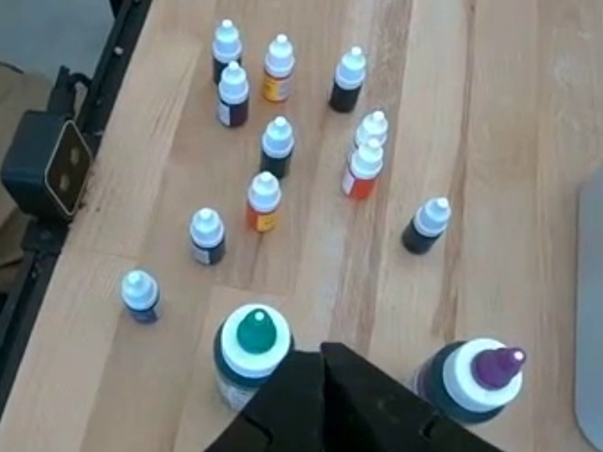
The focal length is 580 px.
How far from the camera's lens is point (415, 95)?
1.335 feet

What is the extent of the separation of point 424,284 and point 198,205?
0.469ft

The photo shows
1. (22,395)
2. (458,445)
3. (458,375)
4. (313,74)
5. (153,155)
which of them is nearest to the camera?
(458,445)

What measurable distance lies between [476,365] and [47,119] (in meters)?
0.246

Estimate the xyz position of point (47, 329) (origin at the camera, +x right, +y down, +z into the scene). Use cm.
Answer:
(-14.1, 5.7, 31.1)

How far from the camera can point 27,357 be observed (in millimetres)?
303

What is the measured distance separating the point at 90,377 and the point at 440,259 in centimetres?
21.2

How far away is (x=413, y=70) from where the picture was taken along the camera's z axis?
1.366ft

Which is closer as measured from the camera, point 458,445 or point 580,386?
point 458,445

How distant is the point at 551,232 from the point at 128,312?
0.260 metres

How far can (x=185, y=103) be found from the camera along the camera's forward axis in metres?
0.386

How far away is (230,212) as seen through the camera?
35.4 cm

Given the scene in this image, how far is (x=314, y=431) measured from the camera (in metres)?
0.069

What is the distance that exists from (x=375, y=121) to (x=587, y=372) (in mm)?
177

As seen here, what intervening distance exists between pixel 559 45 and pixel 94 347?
1.246ft

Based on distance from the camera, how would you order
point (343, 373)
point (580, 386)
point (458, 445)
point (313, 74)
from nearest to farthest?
point (458, 445) < point (343, 373) < point (580, 386) < point (313, 74)

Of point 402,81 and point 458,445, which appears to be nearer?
point 458,445

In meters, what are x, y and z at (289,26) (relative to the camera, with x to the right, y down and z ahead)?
(-0.009, -0.141, 0.424)

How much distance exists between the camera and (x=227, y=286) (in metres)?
0.333

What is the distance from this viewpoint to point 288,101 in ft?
1.296

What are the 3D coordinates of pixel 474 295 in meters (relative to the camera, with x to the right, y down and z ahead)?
(0.101, 0.041, 0.347)

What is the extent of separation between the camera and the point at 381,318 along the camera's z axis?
1.097 ft

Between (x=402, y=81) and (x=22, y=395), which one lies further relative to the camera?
(x=402, y=81)
